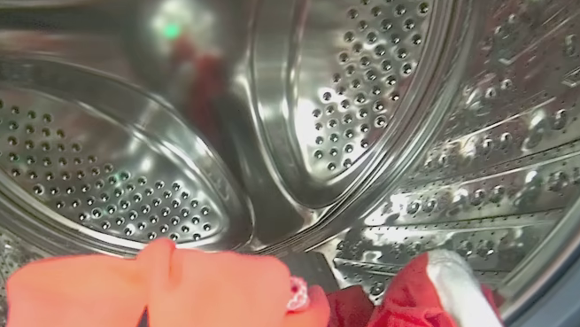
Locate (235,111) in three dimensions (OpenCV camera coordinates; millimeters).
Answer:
(-52, -49, 423)

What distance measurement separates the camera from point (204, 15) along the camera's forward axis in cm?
38.8

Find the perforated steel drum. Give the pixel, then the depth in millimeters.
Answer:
(80, 173), 417 millimeters

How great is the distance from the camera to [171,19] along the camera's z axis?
38.4 centimetres

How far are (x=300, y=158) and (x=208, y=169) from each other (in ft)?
0.31

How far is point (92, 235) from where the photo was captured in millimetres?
439

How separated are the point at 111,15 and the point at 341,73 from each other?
0.21 metres

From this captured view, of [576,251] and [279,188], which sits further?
[279,188]

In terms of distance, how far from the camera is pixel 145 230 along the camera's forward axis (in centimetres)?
45.4

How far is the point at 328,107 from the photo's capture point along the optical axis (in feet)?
1.43

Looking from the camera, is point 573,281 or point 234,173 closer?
point 573,281

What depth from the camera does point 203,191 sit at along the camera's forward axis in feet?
1.49

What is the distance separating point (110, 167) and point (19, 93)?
0.353 ft

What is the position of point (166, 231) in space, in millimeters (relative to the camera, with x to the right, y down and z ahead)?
(-134, 74, 457)

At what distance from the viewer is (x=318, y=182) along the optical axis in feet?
1.46

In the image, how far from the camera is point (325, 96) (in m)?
0.43

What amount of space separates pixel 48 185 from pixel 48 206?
2.5cm
